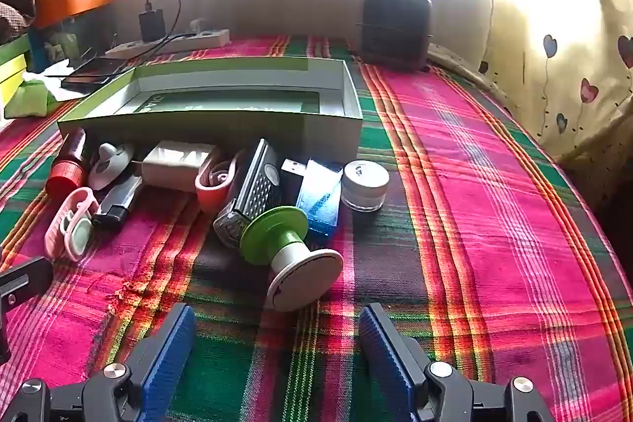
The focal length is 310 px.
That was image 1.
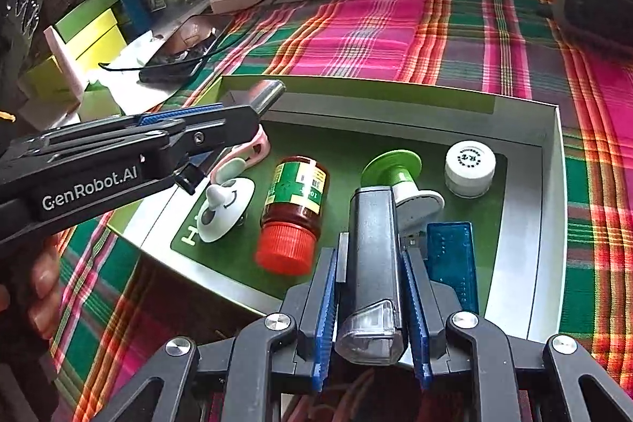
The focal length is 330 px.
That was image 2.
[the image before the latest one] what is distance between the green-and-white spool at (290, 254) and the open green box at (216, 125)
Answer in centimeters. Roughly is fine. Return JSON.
{"answer_cm": 12}
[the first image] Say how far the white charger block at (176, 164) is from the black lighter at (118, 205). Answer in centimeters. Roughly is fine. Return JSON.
{"answer_cm": 4}
